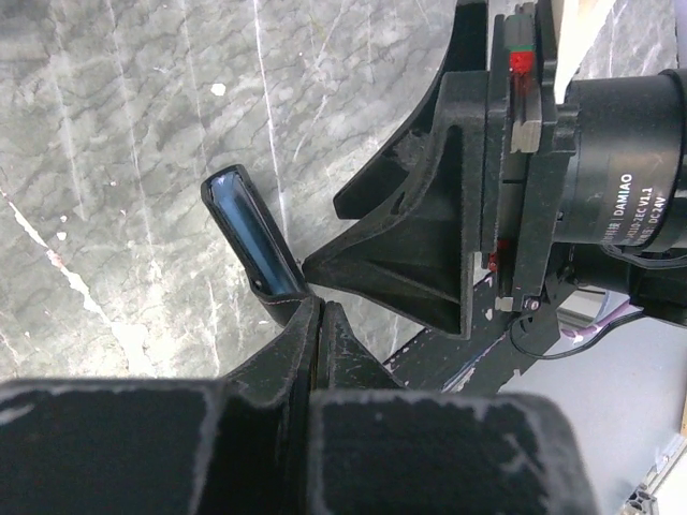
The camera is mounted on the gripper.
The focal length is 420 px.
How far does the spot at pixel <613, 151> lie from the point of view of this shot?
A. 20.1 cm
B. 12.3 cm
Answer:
B
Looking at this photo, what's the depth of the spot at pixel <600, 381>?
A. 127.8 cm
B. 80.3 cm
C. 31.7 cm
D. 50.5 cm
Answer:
D
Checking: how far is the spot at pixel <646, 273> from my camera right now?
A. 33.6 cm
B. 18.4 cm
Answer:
A
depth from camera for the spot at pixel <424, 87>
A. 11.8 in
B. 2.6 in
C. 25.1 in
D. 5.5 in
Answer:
A
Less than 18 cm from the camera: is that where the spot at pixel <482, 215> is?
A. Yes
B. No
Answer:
A
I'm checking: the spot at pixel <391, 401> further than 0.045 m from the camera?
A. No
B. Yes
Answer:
A
